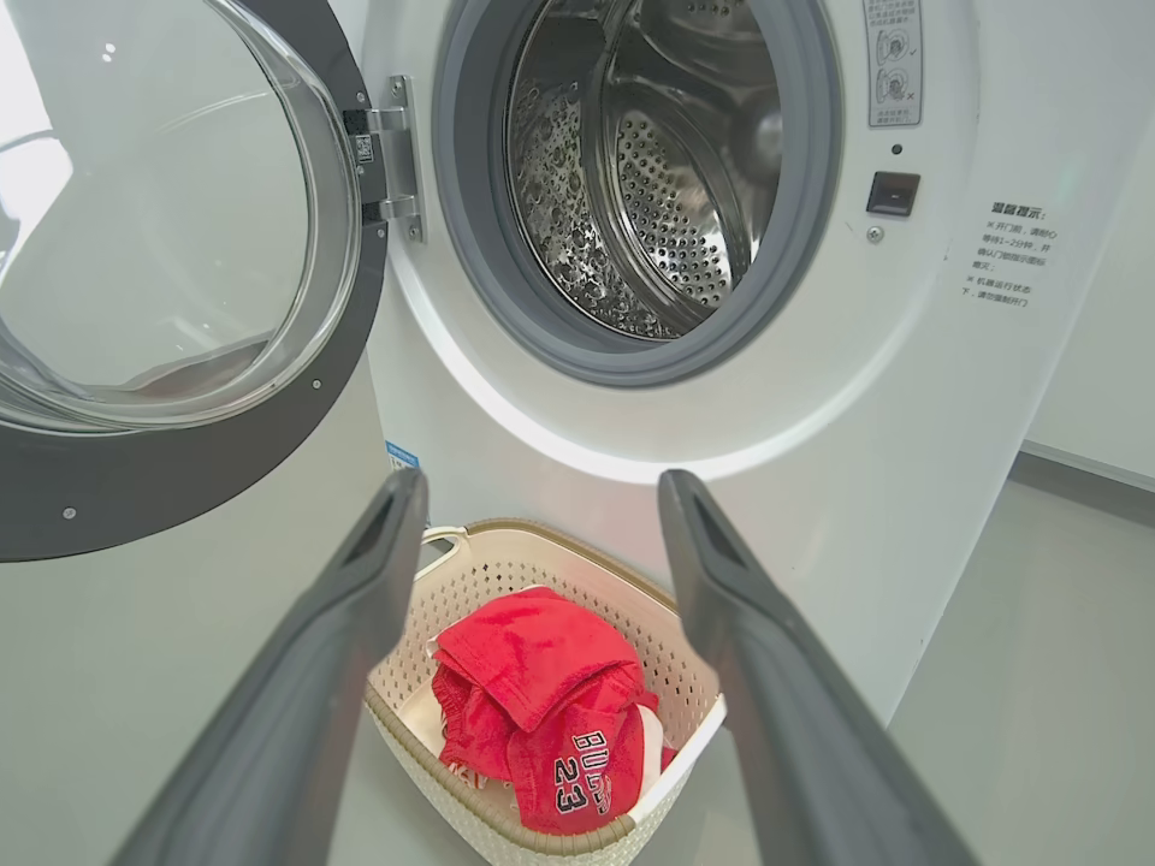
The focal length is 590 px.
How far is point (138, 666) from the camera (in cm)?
62.1
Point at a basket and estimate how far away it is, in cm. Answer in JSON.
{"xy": [505, 557], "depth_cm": 56.8}
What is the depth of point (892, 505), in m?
0.349
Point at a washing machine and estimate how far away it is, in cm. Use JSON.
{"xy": [693, 232], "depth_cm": 71.6}
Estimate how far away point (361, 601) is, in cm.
8.1
